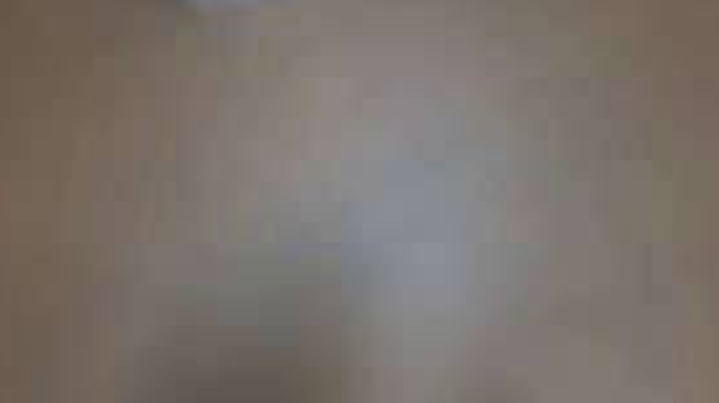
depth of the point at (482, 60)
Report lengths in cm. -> 36.2 centimeters.
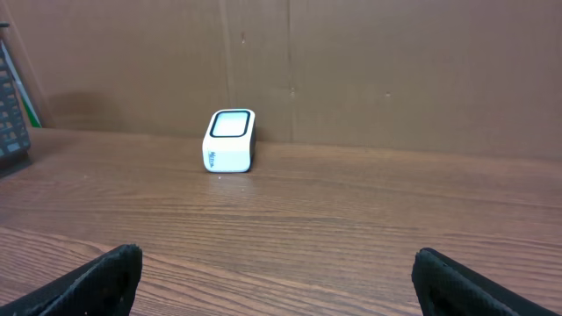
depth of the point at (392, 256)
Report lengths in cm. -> 33.2 centimeters.
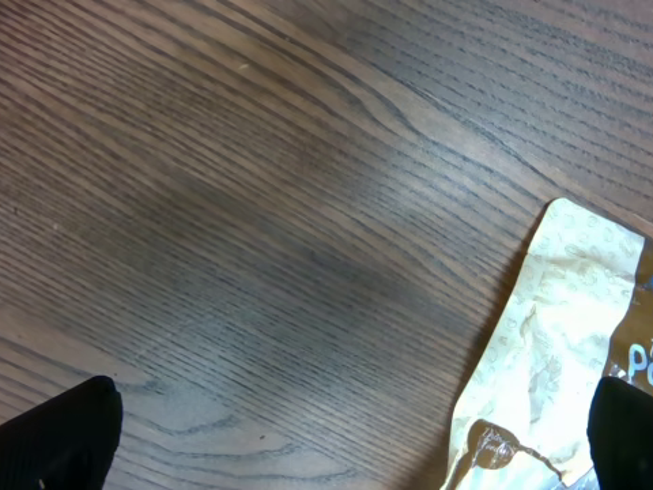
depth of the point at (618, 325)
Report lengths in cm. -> 17.7 centimeters.
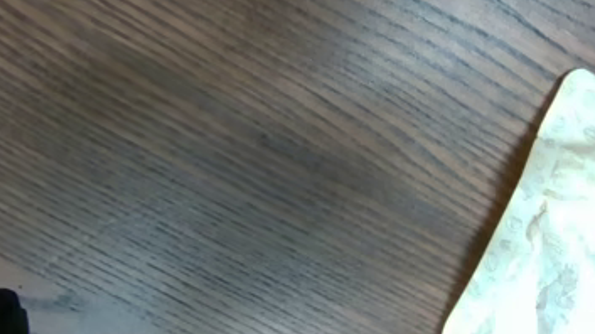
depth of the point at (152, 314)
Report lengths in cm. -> 20.8 centimeters.
